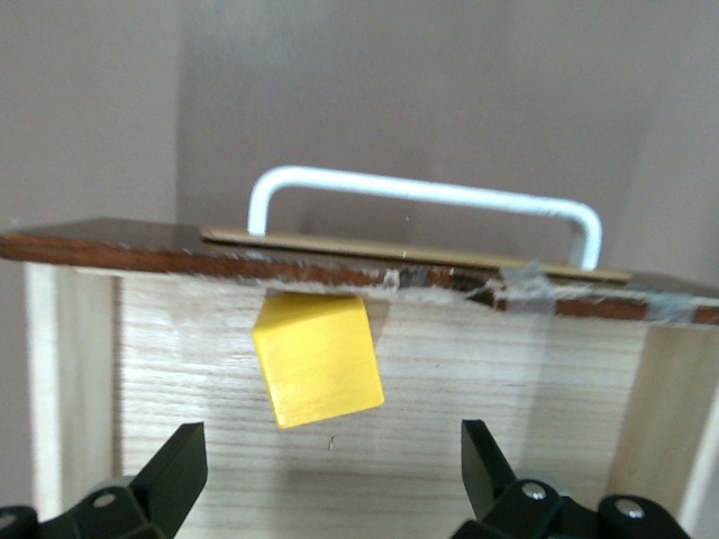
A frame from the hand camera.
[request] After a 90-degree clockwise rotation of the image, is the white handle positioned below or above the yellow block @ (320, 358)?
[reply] below
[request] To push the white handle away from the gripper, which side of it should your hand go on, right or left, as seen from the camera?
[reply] left
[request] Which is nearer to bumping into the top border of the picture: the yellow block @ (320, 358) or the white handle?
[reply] the white handle
